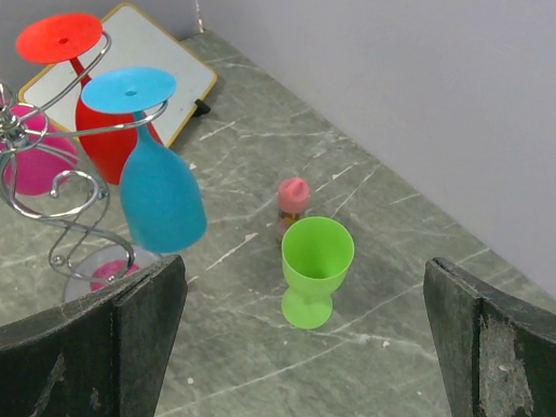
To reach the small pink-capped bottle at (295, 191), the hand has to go left.
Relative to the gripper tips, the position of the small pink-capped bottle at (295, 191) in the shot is higher.
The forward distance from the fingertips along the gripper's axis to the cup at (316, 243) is 23 cm.
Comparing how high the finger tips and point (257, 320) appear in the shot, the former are higher.
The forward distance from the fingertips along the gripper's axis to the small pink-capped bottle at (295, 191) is 30 cm.
